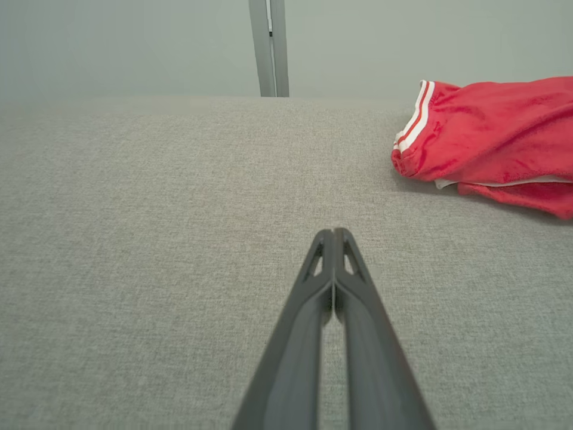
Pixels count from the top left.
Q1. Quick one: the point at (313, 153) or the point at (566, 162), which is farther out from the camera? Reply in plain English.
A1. The point at (313, 153), by depth.

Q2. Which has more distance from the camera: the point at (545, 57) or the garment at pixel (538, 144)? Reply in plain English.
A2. The point at (545, 57) is farther.

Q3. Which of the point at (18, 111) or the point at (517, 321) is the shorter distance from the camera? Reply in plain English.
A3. The point at (517, 321), by the look of it.

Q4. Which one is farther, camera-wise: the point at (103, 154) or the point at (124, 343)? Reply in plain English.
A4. The point at (103, 154) is the more distant one.

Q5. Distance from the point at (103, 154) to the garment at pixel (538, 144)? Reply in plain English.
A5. I get 38.3 cm.

